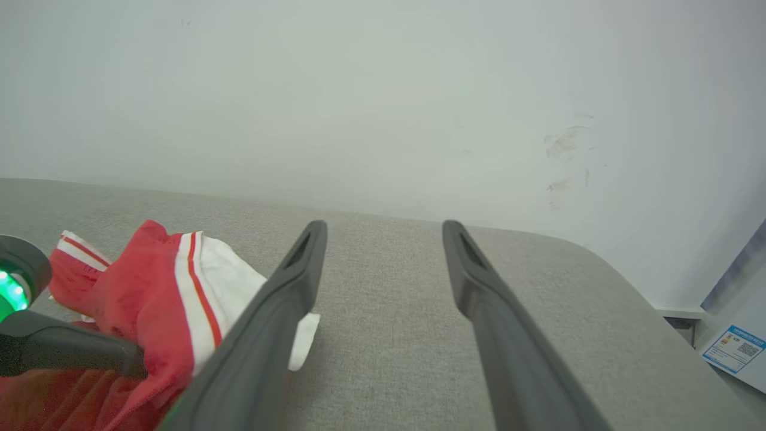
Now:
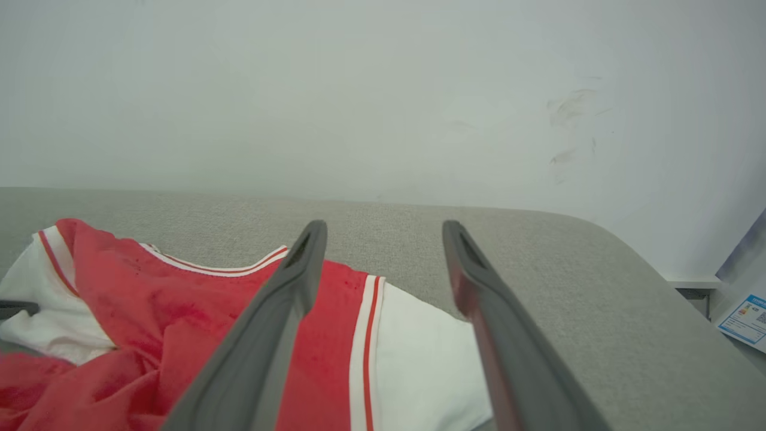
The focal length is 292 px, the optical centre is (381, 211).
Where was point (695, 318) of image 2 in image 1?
[674, 337]
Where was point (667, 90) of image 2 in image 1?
[655, 131]
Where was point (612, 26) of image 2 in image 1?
[606, 72]
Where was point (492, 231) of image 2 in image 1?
[493, 248]
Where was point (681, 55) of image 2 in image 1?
[668, 101]
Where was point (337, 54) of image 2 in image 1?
[359, 81]
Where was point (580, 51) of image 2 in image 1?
[577, 92]
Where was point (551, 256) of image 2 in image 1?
[544, 273]
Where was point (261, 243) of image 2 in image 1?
[288, 245]
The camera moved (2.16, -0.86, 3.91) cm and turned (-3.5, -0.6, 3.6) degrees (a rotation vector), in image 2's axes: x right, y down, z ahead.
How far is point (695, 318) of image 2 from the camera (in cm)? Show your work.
Match in image 1: (674, 337)
Lens distortion: too large to triangulate
Depth ≈ 25.3 cm
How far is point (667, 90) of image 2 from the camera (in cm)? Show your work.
Match in image 1: (655, 131)
Lens distortion: too large to triangulate
Depth ≈ 48.4 cm
